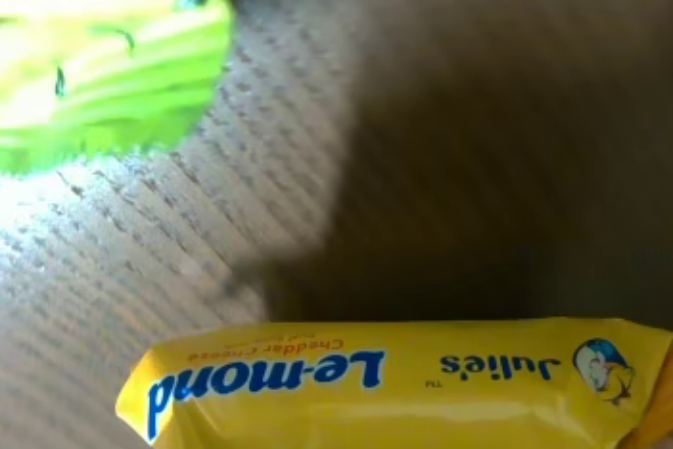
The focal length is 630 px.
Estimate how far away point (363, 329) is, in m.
0.083
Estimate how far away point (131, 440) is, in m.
0.118
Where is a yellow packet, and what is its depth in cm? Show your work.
Pixel: (392, 444)
Edges: (154, 446), (655, 440)
Span in the image = √((655 - 154)² + (446 - 440)²) = 501 px
Physical span ≈ 5.8 cm
Depth = focal length × physical span / span in the image = 630 × 5.8 / 501 = 7.3 cm
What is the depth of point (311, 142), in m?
0.084
